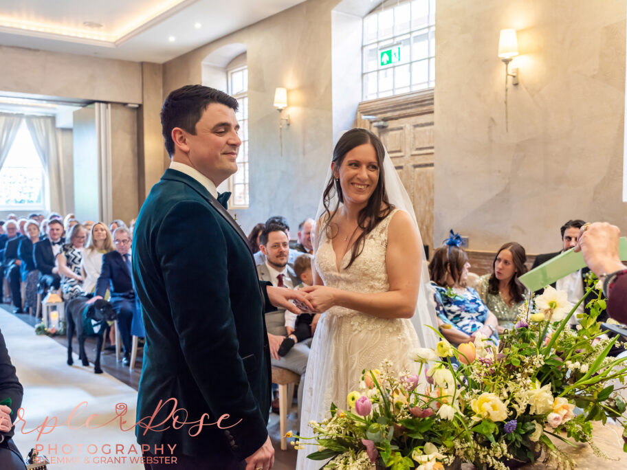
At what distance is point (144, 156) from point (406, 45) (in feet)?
20.4

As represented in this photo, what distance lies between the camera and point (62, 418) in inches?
160

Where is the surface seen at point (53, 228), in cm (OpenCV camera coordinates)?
(-360, -9, 778)

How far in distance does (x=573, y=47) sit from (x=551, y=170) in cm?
109

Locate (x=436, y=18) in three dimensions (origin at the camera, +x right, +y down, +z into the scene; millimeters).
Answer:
(1329, -2342, 6138)

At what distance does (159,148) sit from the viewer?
37.4ft

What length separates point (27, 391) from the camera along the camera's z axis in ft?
15.4

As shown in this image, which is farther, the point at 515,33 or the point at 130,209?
the point at 130,209

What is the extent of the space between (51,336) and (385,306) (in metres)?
6.09

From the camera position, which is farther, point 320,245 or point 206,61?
point 206,61

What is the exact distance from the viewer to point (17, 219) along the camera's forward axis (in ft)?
49.4

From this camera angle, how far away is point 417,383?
1.20 m

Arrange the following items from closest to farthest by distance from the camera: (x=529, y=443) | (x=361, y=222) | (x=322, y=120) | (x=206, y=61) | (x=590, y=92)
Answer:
(x=529, y=443) → (x=361, y=222) → (x=590, y=92) → (x=322, y=120) → (x=206, y=61)

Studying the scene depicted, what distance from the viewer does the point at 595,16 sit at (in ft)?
15.9

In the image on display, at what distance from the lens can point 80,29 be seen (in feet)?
33.3

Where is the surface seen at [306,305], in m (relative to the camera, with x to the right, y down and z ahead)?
(-0.02, 0.24, 1.96)

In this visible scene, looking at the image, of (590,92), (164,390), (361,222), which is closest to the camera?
(164,390)

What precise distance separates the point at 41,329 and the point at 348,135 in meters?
6.22

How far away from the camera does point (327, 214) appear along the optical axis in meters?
2.39

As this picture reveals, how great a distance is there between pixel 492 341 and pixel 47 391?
14.5 feet

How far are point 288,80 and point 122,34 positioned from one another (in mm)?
3915

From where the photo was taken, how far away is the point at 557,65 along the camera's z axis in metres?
5.16

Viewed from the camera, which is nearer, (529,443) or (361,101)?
(529,443)
